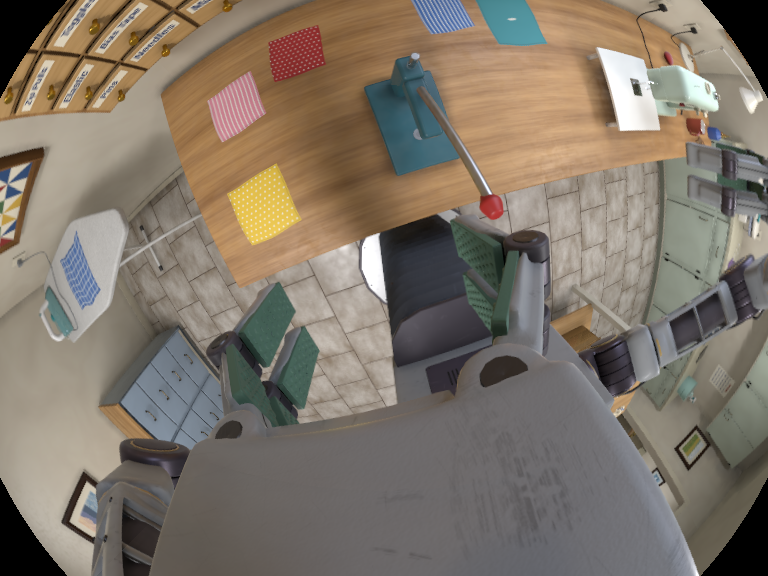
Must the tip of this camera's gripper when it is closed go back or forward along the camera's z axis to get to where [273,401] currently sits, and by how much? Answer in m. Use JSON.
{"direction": "back", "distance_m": 0.036}

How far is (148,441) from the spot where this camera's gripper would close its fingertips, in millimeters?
349

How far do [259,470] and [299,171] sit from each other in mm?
626

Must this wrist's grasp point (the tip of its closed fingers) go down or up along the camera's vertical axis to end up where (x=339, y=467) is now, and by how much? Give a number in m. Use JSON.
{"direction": "down", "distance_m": 0.019}

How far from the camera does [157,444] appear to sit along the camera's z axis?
185mm

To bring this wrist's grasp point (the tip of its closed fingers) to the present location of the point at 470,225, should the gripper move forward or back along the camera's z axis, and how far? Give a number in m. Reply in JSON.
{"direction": "back", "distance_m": 0.027}

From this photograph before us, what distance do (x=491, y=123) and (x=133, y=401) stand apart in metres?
2.140

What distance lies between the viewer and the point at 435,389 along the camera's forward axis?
425mm

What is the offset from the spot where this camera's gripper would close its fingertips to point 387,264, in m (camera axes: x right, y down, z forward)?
(0.014, -0.076, 0.639)

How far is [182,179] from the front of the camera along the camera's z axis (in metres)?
1.158

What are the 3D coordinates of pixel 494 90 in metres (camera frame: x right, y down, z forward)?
(0.275, -0.491, 0.468)

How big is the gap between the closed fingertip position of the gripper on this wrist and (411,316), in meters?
0.335

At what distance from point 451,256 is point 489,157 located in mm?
275

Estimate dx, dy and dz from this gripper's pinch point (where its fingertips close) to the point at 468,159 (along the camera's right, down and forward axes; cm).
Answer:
(11.6, -17.7, 17.3)

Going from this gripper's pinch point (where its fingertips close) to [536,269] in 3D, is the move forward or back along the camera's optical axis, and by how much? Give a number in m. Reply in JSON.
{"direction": "back", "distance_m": 0.062}

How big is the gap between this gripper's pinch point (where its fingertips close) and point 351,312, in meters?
1.526

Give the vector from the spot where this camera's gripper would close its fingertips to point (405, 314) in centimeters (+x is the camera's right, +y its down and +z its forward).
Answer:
(4.5, 4.6, 37.2)

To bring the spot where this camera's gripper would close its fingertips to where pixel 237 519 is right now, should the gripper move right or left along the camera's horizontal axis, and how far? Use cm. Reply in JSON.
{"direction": "left", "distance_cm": 1.9}

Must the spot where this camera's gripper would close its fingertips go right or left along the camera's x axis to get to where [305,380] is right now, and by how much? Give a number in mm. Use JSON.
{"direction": "left", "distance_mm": 37}

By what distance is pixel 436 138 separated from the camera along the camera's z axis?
507 mm
